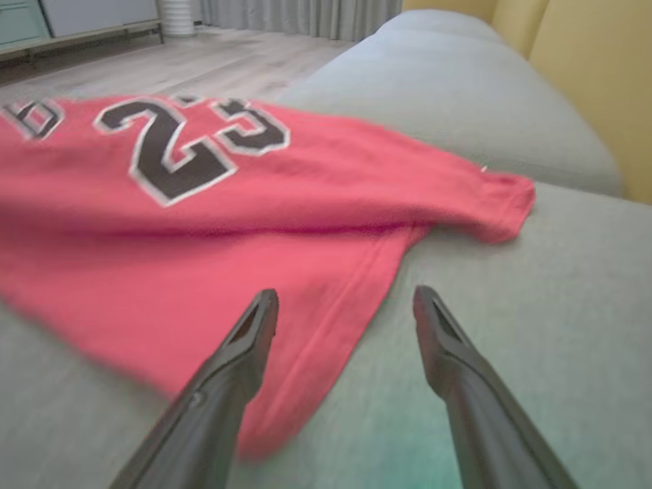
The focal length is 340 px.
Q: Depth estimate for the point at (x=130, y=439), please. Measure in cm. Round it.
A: It's about 11 cm away.
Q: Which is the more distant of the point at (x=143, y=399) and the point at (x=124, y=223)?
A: The point at (x=124, y=223) is deeper.
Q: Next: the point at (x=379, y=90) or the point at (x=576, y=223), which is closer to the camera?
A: The point at (x=576, y=223), I think.
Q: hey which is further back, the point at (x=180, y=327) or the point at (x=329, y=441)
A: The point at (x=180, y=327) is more distant.
